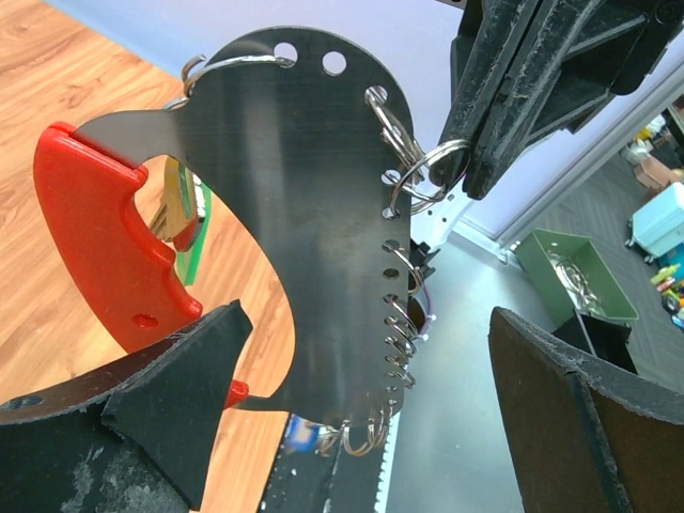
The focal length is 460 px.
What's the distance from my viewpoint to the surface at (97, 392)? 0.081 metres
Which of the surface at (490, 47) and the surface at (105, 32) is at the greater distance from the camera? the surface at (105, 32)
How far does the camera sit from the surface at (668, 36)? 0.128 metres
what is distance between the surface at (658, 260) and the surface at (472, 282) 3.433 metres
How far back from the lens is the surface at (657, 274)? 3.299 metres
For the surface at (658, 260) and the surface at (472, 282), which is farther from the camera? the surface at (658, 260)
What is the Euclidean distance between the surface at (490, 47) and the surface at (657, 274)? 3.961 metres
